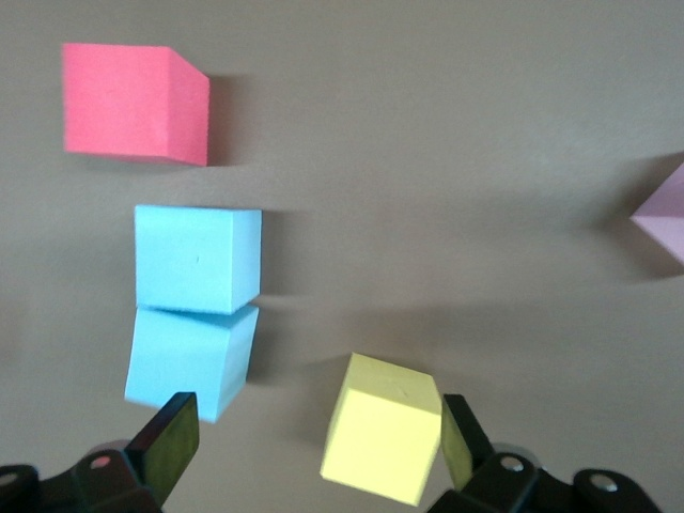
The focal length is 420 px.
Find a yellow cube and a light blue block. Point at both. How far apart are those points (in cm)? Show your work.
Yellow cube: pixel (383, 432), depth ≈ 25.0 cm
Light blue block: pixel (198, 255), depth ≈ 24.2 cm
Gap in the image plane ≈ 15.2 cm
Depth gap = 25.0 − 24.2 = 0.8 cm
Straight-line distance = √(gap in the image plane² + depth gap²) = √(15.2² + 0.8²) = 15.2 cm
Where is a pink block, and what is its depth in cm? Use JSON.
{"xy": [136, 100], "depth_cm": 23.2}
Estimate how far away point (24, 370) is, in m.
0.325
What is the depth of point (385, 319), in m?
0.301
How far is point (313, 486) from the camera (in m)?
0.324
